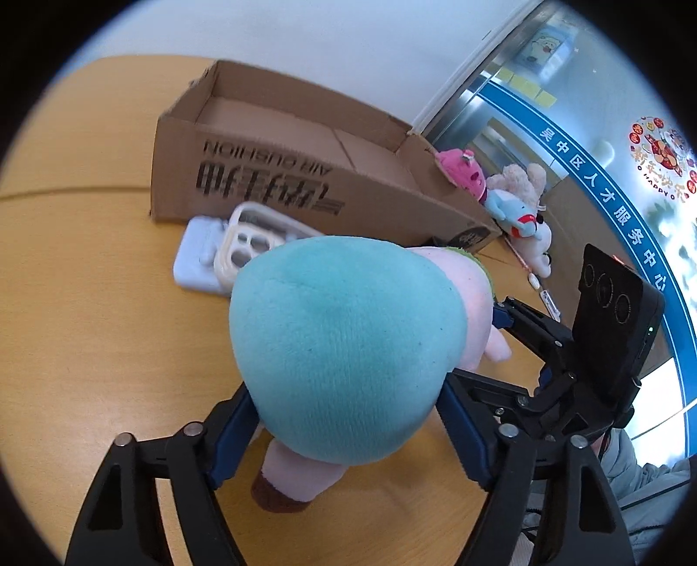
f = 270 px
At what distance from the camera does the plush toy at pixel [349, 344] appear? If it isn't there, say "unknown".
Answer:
79 mm
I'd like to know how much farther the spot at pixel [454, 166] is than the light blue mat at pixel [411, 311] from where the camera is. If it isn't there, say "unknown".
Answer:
unknown
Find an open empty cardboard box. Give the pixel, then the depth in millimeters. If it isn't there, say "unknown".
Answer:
[305, 144], 361 mm
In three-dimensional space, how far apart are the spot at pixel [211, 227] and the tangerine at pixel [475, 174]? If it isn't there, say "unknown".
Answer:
unknown
